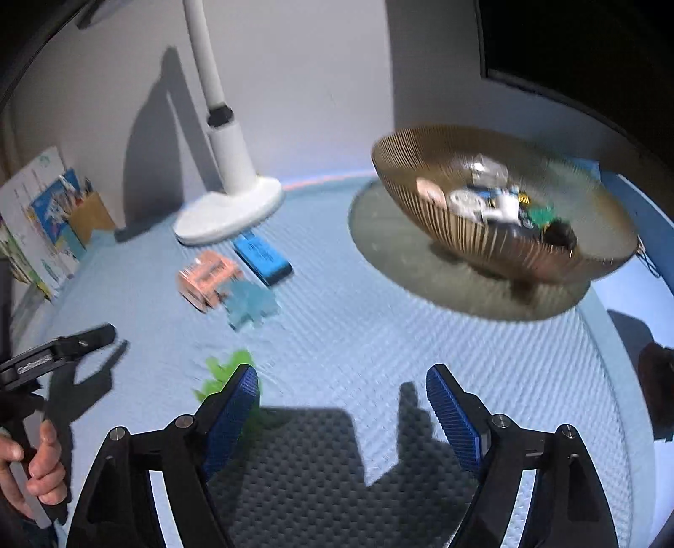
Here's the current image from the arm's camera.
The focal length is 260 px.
Now determine: the surface at (443, 497) or the blue bar at (263, 255), which is farther from the camera?

the blue bar at (263, 255)

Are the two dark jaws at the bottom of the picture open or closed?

The jaws are open, with a wide gap between them.

How far away does the surface at (158, 168) sit from the point where this was shot (meters)?

0.343m

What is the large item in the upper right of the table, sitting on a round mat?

A ribbed brownish bowl

the ribbed amber bowl at (485, 240) or the pale blue toy at (251, 306) nearer to camera

the ribbed amber bowl

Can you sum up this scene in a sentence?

A gripper reaches over a table with a light blue cover that holds a few small colorful items, a white stand and a bowl of odds and ends.

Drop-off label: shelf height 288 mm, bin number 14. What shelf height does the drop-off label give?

The label gives a shelf height of 288 mm.

